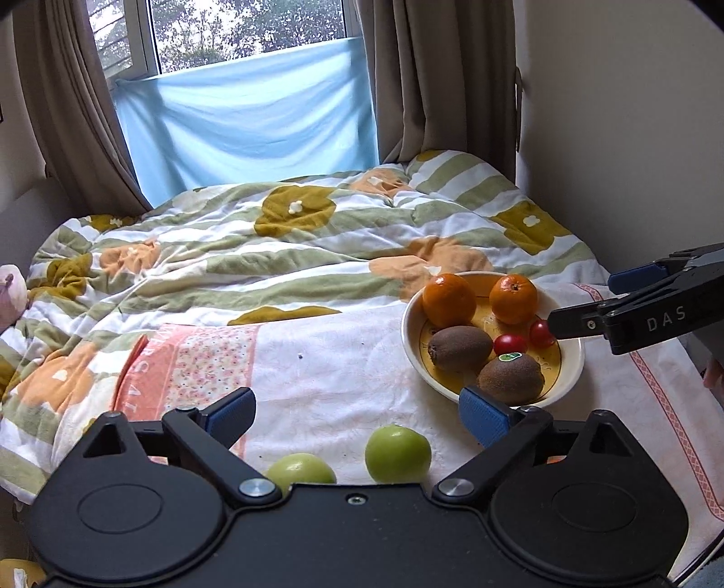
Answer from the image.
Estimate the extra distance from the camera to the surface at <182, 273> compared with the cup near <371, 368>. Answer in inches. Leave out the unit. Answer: Can't see any cup
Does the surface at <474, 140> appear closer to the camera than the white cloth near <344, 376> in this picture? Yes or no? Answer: No
